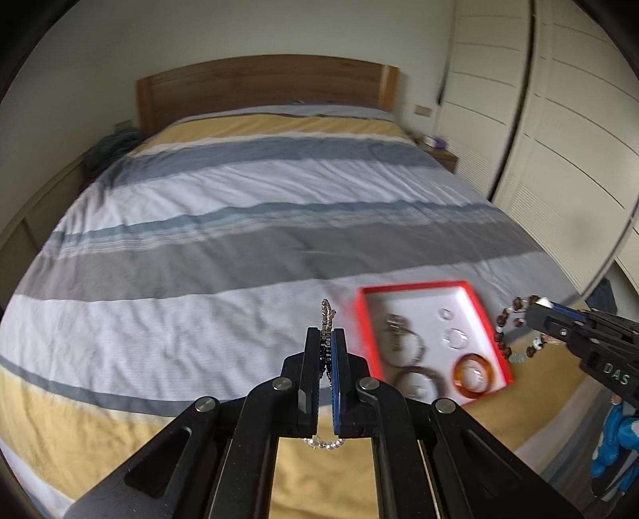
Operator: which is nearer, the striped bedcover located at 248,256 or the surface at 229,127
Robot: the striped bedcover located at 248,256
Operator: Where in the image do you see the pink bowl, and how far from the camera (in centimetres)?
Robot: I can't tell, because I don't see any pink bowl.
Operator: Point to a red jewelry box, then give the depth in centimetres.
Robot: 481,317, 35.0 cm
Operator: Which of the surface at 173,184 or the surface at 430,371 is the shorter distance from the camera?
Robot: the surface at 430,371
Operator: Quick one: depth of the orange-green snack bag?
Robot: There isn't an orange-green snack bag in this view.
